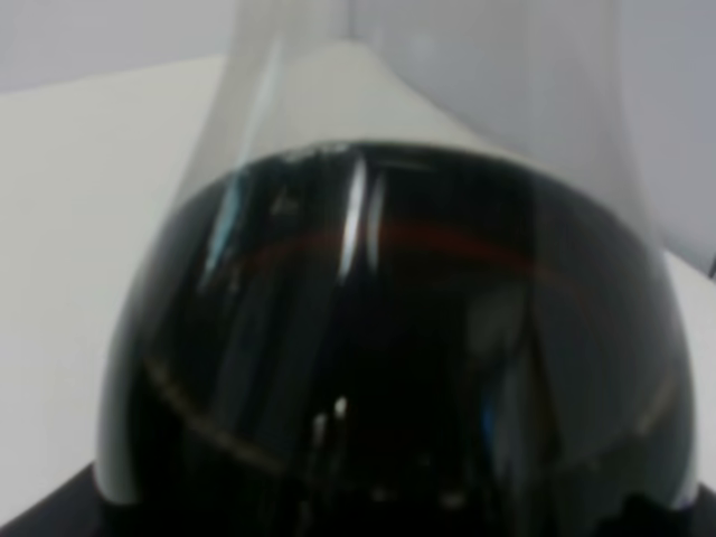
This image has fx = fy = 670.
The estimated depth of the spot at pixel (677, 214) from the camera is 35 centimetres.
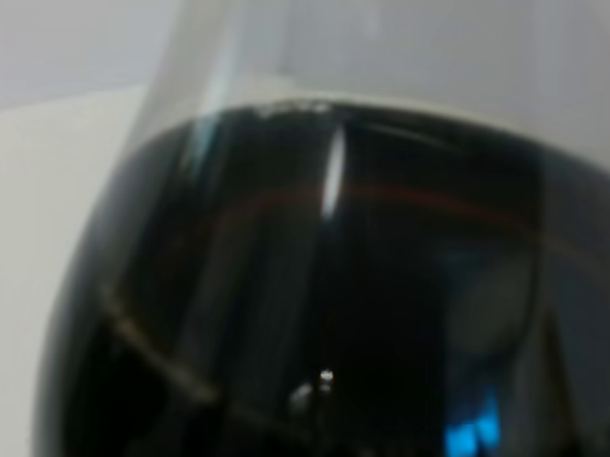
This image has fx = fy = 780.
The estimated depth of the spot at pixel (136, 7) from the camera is 57 centimetres.
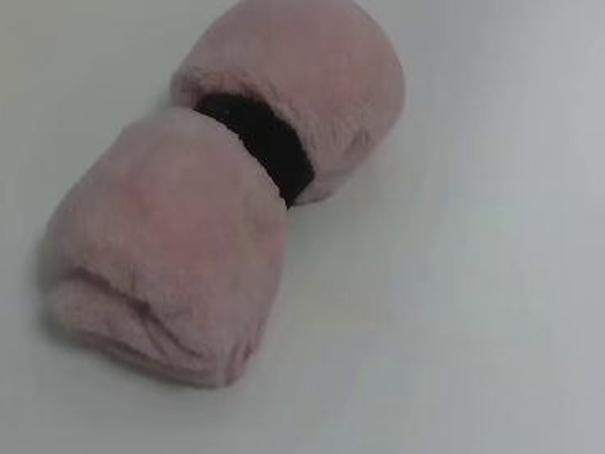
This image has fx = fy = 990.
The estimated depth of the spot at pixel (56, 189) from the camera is 46 centimetres.
